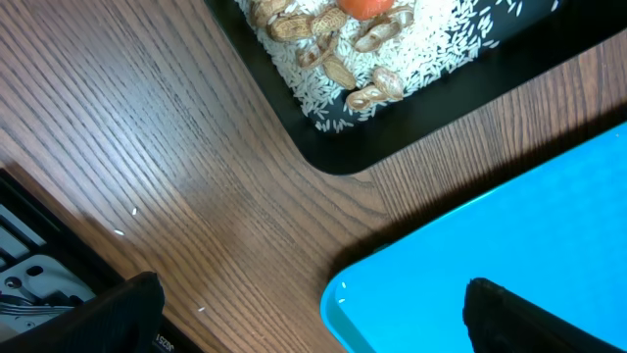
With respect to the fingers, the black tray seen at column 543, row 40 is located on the right.
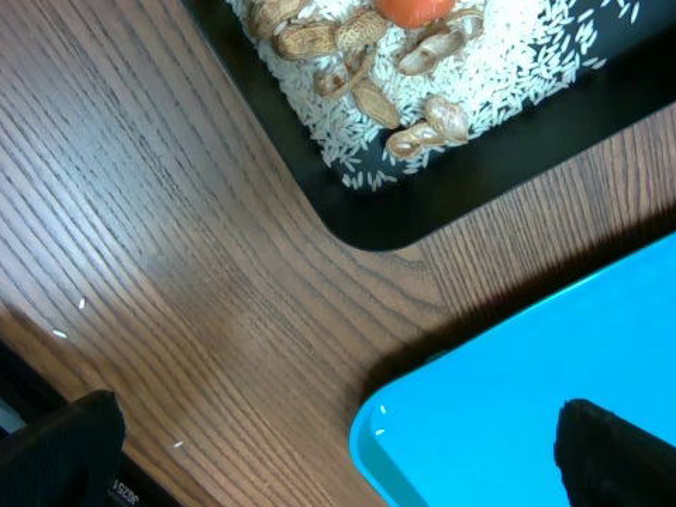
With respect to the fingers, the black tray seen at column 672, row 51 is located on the right.
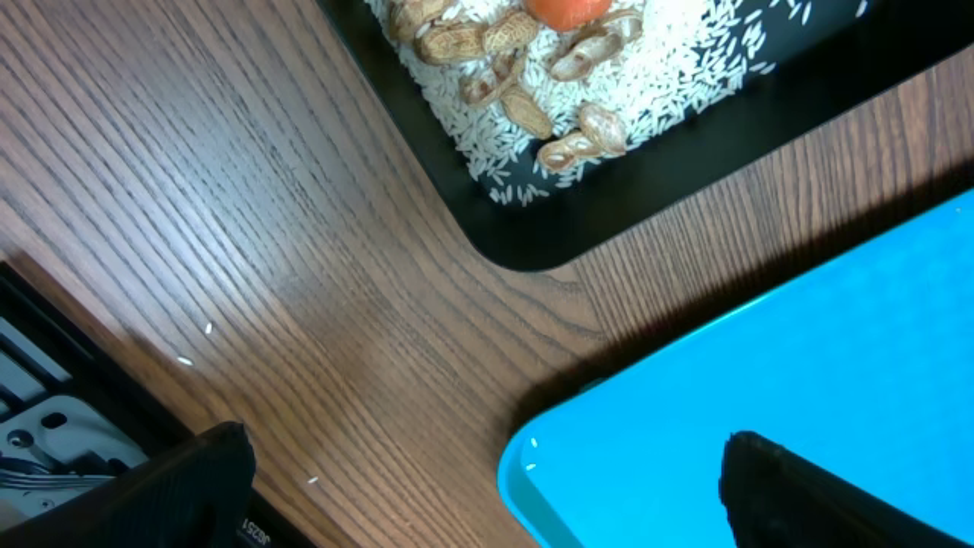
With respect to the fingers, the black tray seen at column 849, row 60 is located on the right.
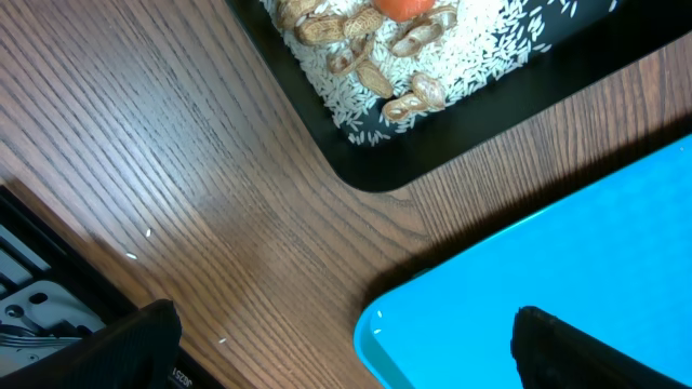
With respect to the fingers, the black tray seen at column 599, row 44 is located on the right.
